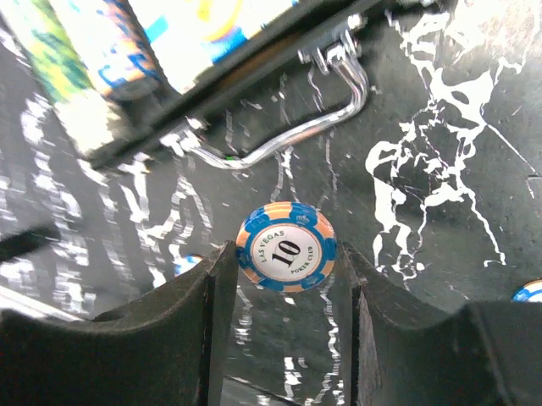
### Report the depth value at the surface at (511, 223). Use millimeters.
Its depth is about 172 mm.

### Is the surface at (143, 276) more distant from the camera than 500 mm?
Nope.

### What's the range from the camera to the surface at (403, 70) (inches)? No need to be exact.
Approximately 7 in.

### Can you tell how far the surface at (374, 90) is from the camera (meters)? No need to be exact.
Looks like 0.19 m.

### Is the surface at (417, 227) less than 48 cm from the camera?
Yep.

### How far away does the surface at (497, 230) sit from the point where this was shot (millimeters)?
That's 176 mm.

